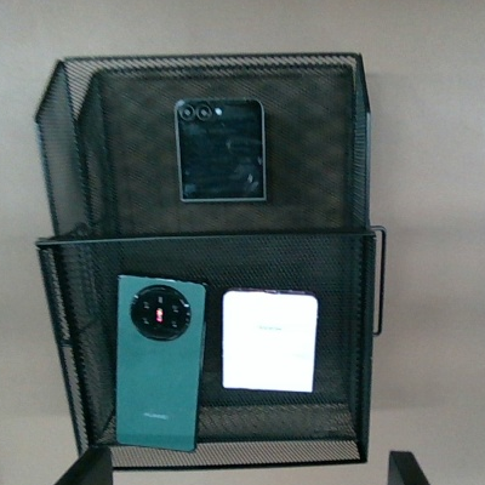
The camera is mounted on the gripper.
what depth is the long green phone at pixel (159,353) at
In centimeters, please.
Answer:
Approximately 38.2 centimeters
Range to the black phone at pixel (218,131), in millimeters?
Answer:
Approximately 384 millimeters
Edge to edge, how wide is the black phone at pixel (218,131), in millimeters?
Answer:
Approximately 71 millimeters
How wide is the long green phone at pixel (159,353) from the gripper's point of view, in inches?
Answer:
Approximately 2.8 inches
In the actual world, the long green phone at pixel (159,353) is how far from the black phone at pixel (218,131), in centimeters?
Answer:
Approximately 18.8 centimeters
